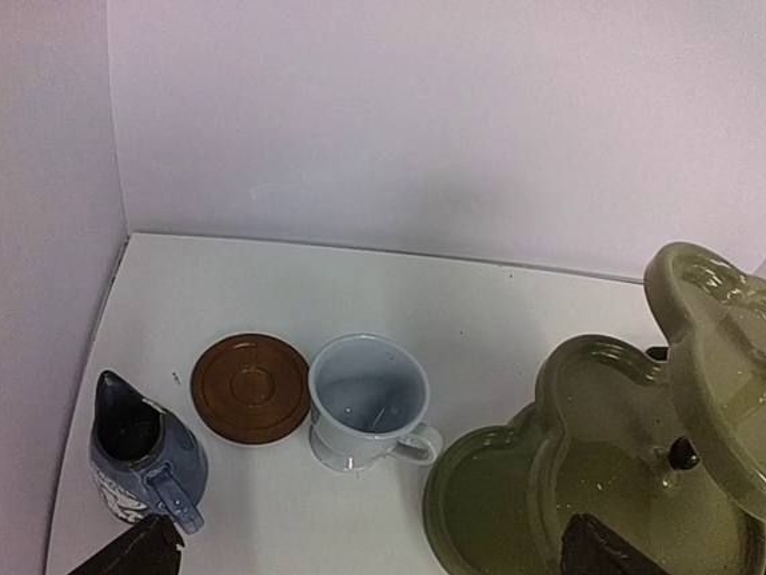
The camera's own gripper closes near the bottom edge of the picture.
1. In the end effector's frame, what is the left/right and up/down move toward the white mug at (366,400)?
left: 0.5 centimetres / down: 13.6 centimetres
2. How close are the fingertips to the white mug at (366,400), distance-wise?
27.7 centimetres
